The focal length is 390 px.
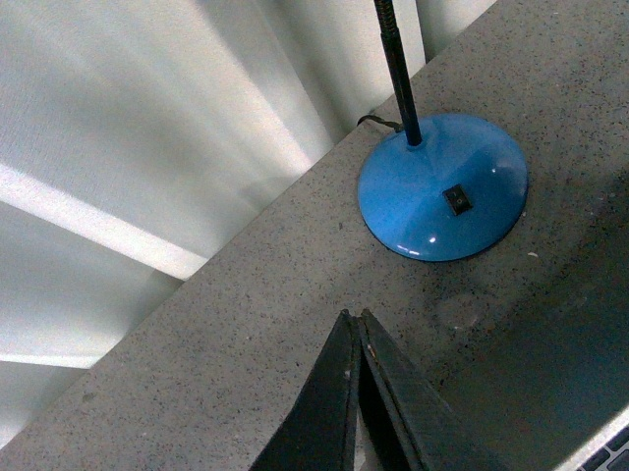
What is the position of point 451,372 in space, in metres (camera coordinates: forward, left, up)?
(0.282, -0.100, -0.095)

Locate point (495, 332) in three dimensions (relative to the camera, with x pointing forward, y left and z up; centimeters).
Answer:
(28.1, -13.1, -6.5)

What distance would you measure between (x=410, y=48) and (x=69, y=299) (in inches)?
15.58

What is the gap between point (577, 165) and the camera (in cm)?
30.6

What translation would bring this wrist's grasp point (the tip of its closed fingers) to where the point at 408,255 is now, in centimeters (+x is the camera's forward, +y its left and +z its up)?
(22.2, -6.9, 1.0)

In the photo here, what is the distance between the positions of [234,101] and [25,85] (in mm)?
136

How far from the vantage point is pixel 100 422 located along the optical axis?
0.377 m

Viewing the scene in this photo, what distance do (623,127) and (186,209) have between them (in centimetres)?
36.5

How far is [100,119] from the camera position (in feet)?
0.876

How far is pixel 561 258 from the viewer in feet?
0.932

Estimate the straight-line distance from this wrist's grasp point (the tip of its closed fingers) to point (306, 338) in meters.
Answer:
0.240

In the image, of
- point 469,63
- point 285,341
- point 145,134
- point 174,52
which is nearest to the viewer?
point 174,52

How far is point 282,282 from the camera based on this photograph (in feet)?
1.193

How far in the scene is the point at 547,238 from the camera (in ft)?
0.962

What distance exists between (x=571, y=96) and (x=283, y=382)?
34.3 cm

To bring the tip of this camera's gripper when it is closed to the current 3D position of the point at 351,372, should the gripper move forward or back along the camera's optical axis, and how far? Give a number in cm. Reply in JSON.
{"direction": "back", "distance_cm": 2.6}

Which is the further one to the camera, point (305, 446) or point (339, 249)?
point (339, 249)

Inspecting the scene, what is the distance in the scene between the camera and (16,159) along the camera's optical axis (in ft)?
0.757

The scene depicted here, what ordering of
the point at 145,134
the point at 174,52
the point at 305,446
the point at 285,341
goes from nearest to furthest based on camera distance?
the point at 305,446
the point at 174,52
the point at 145,134
the point at 285,341

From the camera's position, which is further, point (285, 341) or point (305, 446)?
point (285, 341)

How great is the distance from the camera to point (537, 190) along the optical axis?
31.1cm

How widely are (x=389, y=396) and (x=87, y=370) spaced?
0.438m

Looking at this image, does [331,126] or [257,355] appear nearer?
[257,355]

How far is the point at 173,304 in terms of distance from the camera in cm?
40.1

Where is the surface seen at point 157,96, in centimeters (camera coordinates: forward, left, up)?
(28.4, 11.4, 10.5)

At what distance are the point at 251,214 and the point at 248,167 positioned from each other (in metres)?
0.057

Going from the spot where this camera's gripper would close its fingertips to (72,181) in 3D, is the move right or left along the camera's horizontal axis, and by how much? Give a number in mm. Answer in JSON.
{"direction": "left", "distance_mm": 172}
